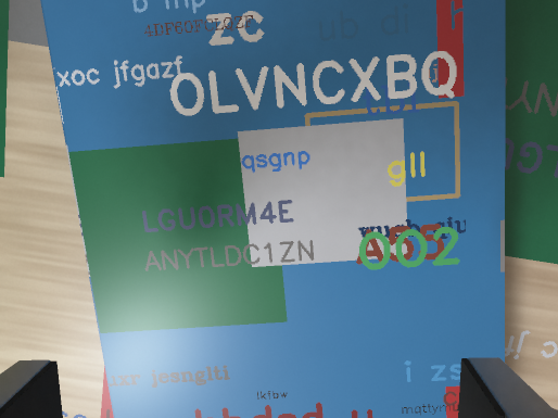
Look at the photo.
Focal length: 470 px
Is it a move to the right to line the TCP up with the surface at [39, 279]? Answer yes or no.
No
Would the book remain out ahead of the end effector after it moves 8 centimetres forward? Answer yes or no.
No
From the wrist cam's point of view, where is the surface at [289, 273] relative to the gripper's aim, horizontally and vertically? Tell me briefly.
Go 0.5 centimetres to the right and 1.2 centimetres up.
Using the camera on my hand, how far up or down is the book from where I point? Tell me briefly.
You need 2.9 centimetres up.
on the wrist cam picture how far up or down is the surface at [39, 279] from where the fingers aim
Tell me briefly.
Estimate: 0.3 centimetres up.
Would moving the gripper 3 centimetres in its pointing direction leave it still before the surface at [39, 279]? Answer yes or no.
Yes
